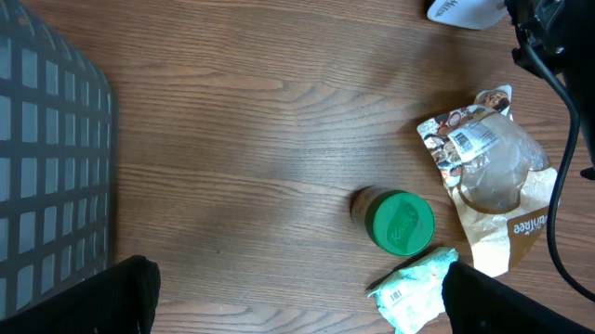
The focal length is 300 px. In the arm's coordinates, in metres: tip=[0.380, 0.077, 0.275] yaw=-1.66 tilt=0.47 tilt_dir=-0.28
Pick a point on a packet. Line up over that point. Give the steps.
Packet: pixel (490, 158)
Where the gripper would land: (276, 195)
Error right in the picture ≈ 0.245 m
Error up in the picture ≈ 0.049 m
Picture right, in the arm's axes = (cos(yaw), sin(yaw)) = (cos(-1.66), sin(-1.66)) = (-0.089, -0.996)
Picture up, in the arm's axes = (-sin(yaw), cos(yaw)) = (0.996, -0.089)
Move = error right × picture right + error up × picture up = 0.245 × (-0.089, -0.996) + 0.049 × (0.996, -0.089) = (0.027, -0.248) m
Target = tip + move = (0.380, 0.077) + (0.027, -0.248) = (0.407, -0.171) m
Length of the move = √(0.027² + (-0.248)²) = 0.249 m
Lined up already (within 0.02 m)? 0.249 ≥ 0.02, so no
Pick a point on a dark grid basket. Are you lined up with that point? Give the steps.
Dark grid basket: pixel (59, 106)
Where the gripper would land: (276, 195)
Error right in the picture ≈ -0.166 m
Error up in the picture ≈ 0.078 m
Picture right, in the arm's axes = (cos(yaw), sin(yaw)) = (cos(-1.66), sin(-1.66)) = (-0.089, -0.996)
Picture up, in the arm's axes = (-sin(yaw), cos(yaw)) = (0.996, -0.089)
Move = error right × picture right + error up × picture up = -0.166 × (-0.089, -0.996) + 0.078 × (0.996, -0.089) = (0.092, 0.158) m
Target = tip + move = (0.380, 0.077) + (0.092, 0.158) = (0.472, 0.235) m
Length of the move = √(0.092² + 0.158²) = 0.183 m
Lined up (within 0.02 m)? 0.183 ≥ 0.02, so no
